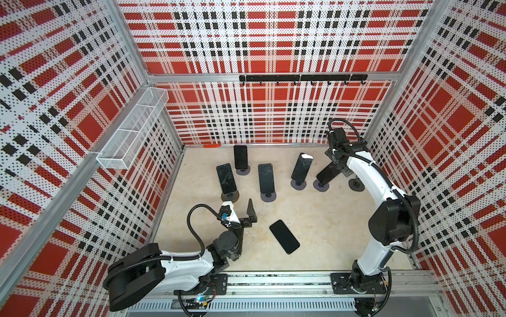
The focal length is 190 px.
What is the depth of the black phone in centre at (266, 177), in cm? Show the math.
Opposite edges: (264, 163), (267, 191)
True span ≈ 13.7 cm
Span in pixels = √((267 − 264)² + (191 − 163)²) = 28 px
Distance from the camera = focal length × true span ÷ span in pixels = 190 × 13.7 ÷ 28 = 93.0 cm
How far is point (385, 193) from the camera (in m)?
0.493
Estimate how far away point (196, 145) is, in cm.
127.7
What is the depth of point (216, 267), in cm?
60.0
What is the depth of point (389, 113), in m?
1.029
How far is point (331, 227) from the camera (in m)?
0.896
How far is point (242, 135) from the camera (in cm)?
124.1
